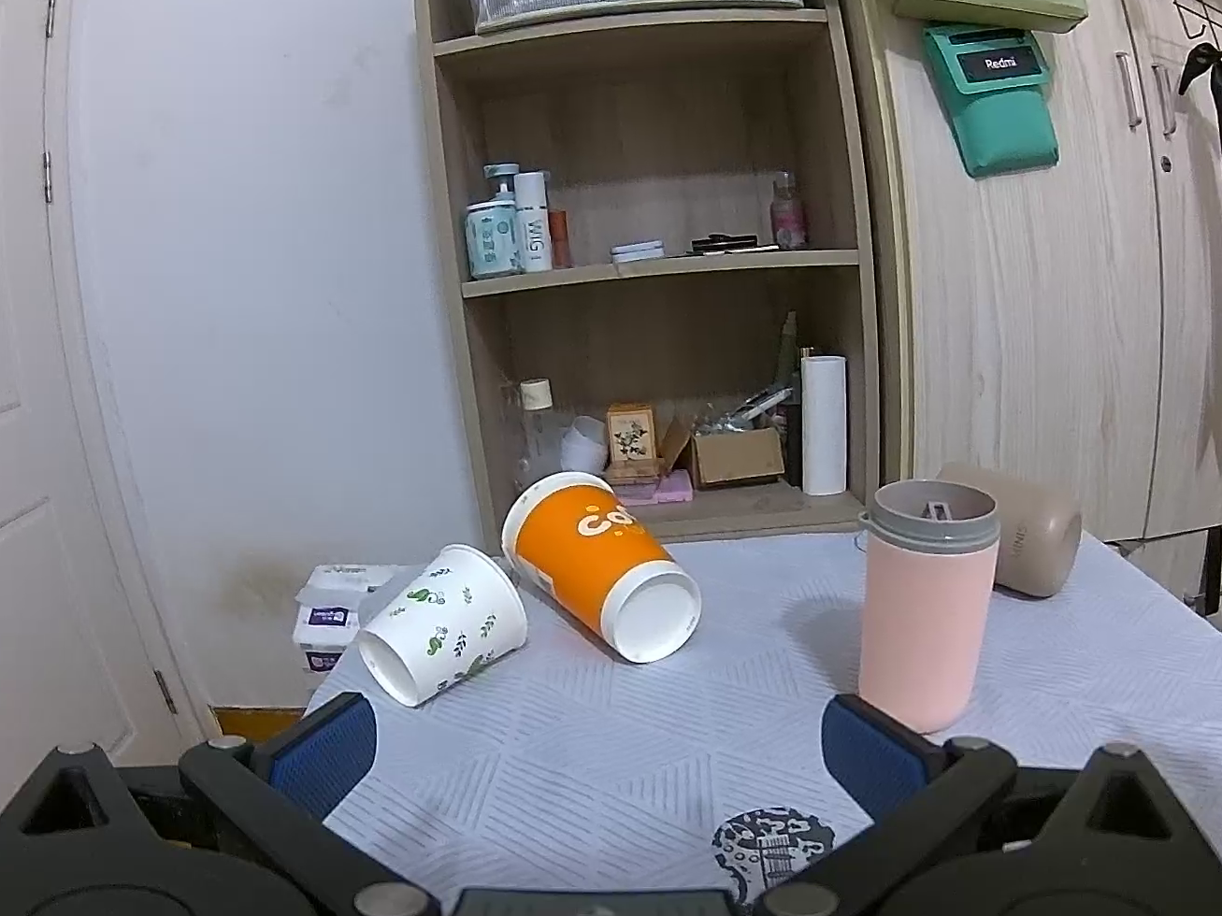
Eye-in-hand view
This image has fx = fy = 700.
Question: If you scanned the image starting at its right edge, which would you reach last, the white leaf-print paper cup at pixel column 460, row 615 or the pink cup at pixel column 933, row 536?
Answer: The white leaf-print paper cup

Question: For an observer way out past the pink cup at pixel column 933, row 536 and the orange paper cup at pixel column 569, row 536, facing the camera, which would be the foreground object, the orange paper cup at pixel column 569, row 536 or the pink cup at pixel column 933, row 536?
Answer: The orange paper cup

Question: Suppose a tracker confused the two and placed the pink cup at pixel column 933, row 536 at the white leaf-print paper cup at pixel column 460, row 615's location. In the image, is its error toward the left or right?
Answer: Left

